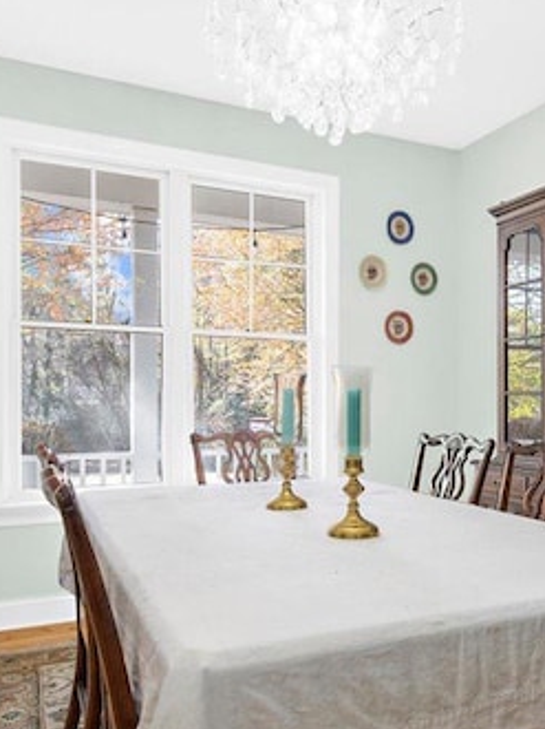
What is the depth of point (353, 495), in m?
1.73
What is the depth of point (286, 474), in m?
2.21
